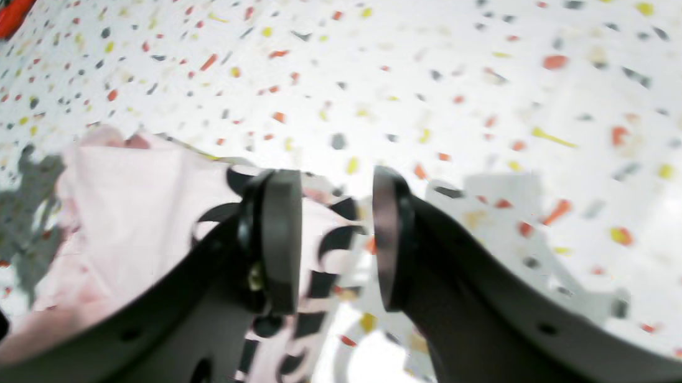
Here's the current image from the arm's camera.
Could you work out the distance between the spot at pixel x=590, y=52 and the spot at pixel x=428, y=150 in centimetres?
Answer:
13.3 centimetres
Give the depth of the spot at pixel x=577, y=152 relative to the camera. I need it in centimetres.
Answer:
22.5 centimetres
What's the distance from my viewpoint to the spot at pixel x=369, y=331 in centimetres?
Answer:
21.5 centimetres
